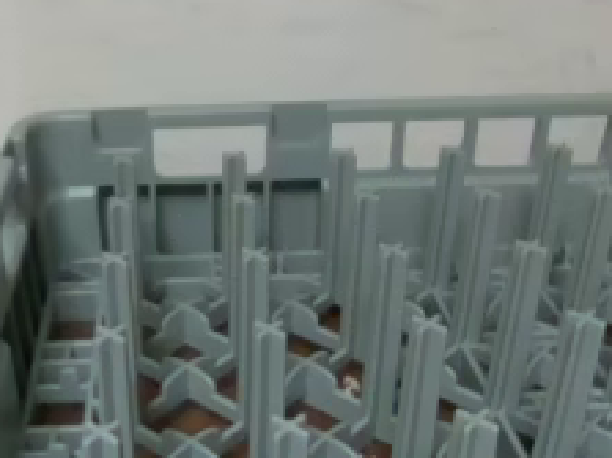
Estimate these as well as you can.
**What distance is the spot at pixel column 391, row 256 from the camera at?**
14.6 in

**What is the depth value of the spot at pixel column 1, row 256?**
14.1 in

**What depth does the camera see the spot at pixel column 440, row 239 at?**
18.6 in

